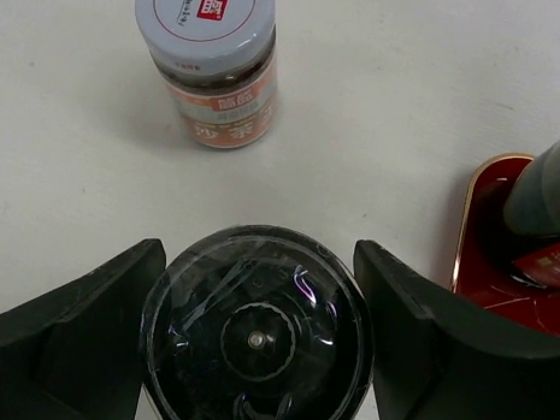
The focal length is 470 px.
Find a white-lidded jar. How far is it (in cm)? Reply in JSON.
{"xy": [205, 0], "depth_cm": 20.2}
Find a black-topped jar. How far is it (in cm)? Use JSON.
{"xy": [255, 337], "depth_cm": 11.1}
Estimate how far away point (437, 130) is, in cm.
28.4
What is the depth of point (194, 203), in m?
0.273
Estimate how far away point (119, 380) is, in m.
0.109
